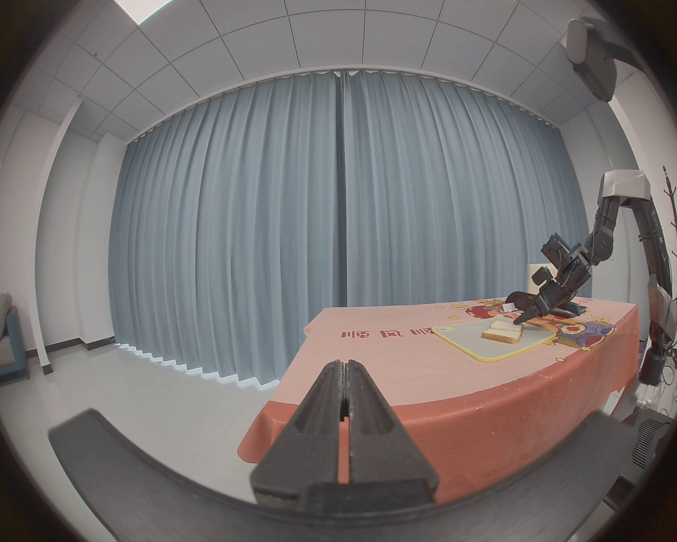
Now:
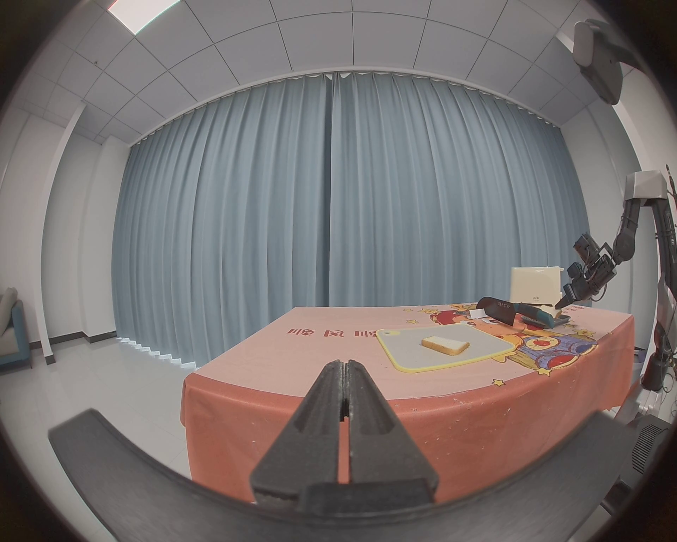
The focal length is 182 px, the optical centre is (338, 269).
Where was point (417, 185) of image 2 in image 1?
[430, 184]
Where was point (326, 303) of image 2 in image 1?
[344, 302]
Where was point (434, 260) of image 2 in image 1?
[448, 258]
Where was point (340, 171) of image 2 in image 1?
[354, 169]
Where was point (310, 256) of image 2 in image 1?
[326, 255]
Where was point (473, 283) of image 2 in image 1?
[484, 280]
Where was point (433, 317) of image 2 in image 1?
[469, 312]
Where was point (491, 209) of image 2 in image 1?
[499, 208]
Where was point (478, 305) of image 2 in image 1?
[507, 299]
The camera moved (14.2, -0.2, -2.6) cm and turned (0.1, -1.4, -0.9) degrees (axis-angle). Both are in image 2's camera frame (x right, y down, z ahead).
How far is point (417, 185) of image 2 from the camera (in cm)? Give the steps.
Match in image 1: (430, 184)
Lens distortion: too large to triangulate
Depth ≈ 119.1 cm
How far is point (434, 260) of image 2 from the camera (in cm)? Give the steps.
Match in image 1: (448, 258)
Lens distortion: too large to triangulate
Depth ≈ 118.0 cm
